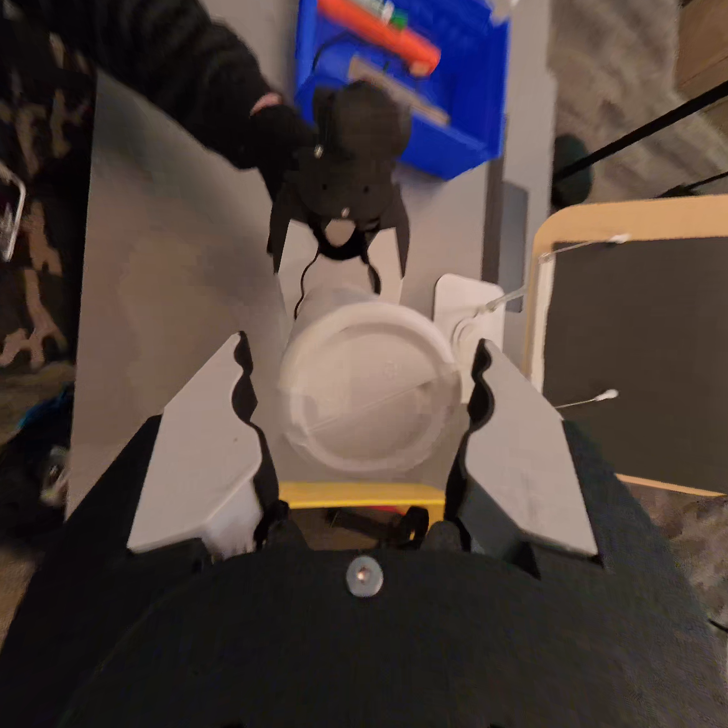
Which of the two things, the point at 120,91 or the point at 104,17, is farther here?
the point at 120,91

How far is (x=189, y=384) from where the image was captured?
9.7 centimetres

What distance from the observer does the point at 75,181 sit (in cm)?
37.4

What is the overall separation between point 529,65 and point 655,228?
1.722 feet

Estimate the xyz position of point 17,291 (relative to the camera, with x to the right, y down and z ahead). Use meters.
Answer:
(-0.377, -0.079, 0.335)

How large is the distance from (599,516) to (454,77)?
2.390 ft

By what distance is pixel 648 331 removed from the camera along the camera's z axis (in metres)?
0.368

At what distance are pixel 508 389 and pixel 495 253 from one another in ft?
1.925

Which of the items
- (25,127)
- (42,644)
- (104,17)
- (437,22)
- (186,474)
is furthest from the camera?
(437,22)

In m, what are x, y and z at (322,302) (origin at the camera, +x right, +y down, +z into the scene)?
(-0.023, -0.034, 0.172)

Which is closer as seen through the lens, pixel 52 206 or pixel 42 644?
pixel 42 644

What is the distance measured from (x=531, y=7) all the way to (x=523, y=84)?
18.2cm

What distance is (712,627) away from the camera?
289.2 cm

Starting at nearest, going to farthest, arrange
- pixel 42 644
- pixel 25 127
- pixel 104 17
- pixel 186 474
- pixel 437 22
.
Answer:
pixel 42 644 < pixel 186 474 < pixel 104 17 < pixel 25 127 < pixel 437 22

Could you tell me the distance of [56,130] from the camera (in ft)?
1.132

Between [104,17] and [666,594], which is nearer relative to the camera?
[666,594]

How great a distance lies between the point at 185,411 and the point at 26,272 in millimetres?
421

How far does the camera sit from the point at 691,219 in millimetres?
361

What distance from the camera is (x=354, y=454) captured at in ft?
0.387

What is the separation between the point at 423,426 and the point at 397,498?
0.328m

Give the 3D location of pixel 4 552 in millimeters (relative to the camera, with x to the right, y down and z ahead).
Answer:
(-545, 285, 465)

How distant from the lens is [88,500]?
0.064 m

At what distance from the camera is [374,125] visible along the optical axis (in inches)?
5.94
